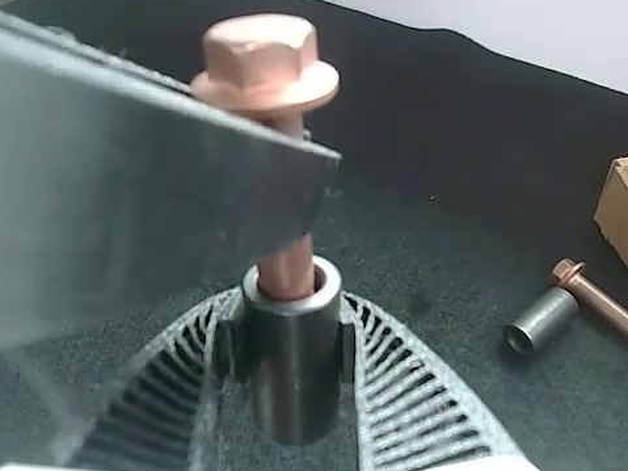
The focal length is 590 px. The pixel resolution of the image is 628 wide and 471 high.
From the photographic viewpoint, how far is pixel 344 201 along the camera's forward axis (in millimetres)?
358

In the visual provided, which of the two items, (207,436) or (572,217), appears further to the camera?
(572,217)

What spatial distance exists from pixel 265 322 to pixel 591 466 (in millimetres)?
189

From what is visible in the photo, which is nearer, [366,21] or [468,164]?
[468,164]

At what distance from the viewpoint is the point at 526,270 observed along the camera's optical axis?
1.023 ft

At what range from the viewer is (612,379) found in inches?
10.54

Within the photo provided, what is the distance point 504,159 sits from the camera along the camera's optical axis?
37.5 cm

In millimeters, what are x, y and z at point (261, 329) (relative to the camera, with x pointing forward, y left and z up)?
(119, 10, -19)

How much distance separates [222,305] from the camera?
0.126 m

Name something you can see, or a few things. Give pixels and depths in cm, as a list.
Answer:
- dark sleeve (290, 379): 12.4 cm

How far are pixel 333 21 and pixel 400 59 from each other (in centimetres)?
8.7

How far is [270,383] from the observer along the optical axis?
4.96 inches

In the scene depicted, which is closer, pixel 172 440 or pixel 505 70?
pixel 172 440

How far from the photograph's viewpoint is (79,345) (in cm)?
30.0

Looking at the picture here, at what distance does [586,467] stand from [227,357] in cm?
18.9

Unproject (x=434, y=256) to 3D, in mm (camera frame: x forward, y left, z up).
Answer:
(322, -65, -11)

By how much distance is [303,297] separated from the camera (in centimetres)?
11.7

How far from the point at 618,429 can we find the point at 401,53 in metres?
0.323
